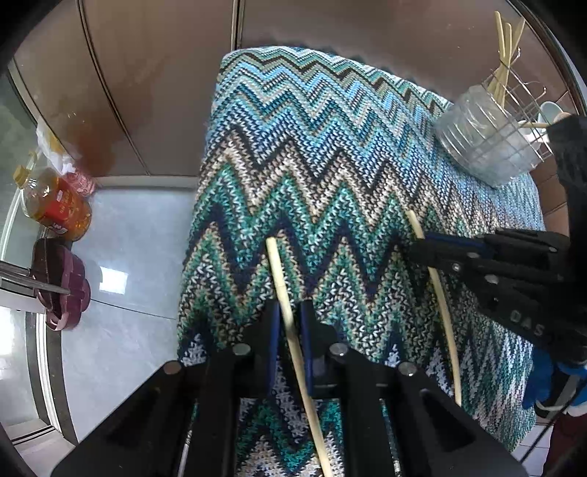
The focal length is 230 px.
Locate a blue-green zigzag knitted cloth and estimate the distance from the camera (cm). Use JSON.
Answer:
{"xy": [330, 164], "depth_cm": 15.4}

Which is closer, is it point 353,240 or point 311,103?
point 353,240

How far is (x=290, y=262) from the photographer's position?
130mm

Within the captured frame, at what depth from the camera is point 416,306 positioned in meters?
0.14

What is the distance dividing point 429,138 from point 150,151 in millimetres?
557

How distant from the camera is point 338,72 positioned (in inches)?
8.00

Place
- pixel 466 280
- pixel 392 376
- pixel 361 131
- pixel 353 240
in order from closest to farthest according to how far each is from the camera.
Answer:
pixel 392 376
pixel 466 280
pixel 353 240
pixel 361 131

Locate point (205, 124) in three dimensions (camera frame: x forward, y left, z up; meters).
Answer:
(0.370, 0.166, 0.239)

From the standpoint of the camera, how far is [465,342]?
5.27 inches

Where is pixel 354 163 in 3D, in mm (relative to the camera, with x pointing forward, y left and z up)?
(159, -48, 63)

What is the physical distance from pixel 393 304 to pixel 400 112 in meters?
0.21

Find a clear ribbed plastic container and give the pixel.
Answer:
[484,142]

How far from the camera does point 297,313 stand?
4.78 inches

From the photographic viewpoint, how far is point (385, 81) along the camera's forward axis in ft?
0.71

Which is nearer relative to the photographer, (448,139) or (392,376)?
(392,376)

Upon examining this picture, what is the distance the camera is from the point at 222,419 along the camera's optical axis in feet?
0.16

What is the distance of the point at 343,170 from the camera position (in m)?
0.15

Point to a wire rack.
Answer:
[514, 95]

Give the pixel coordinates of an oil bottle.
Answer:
[55,201]

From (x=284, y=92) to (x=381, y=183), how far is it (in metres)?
0.12

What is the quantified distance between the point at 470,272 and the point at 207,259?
146 mm
